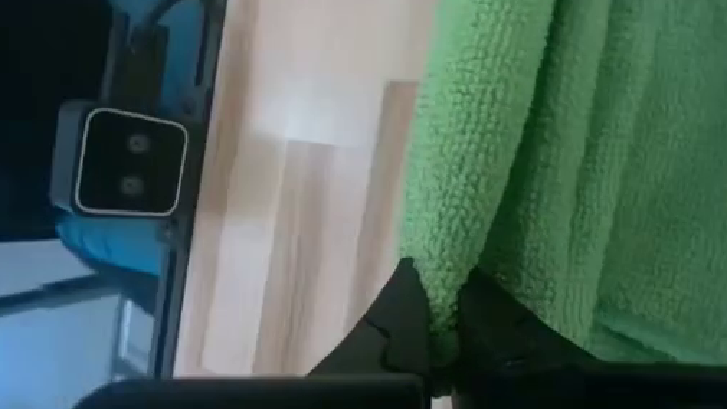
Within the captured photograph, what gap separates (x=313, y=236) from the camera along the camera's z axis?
6.95 inches

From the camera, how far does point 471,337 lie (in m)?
0.072

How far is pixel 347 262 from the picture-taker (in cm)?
16.7

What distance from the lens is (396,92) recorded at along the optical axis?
156 millimetres

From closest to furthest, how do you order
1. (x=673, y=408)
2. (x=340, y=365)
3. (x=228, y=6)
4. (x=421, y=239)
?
(x=673, y=408) → (x=340, y=365) → (x=421, y=239) → (x=228, y=6)

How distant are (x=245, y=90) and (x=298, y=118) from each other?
0.034 metres

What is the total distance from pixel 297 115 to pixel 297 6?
0.142ft

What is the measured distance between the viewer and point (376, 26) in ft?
0.527

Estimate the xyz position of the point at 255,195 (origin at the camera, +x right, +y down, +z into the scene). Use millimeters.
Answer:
(-44, -4, 194)

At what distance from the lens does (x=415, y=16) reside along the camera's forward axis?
0.497 ft

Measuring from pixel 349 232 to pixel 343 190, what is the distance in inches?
0.59

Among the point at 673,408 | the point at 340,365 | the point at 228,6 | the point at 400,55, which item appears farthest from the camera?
the point at 228,6

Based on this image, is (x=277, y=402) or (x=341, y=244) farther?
(x=341, y=244)

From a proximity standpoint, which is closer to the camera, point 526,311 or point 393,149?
point 526,311

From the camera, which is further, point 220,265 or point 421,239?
point 220,265

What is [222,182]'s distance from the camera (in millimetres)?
206

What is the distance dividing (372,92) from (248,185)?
2.74 inches

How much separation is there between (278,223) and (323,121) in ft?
0.146

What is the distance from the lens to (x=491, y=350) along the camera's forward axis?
2.55 inches

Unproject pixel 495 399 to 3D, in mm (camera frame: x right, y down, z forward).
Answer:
(18, 26, 63)

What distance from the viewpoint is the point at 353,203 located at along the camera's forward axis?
0.166m

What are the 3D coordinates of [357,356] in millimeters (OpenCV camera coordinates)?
(-1, 20, 63)
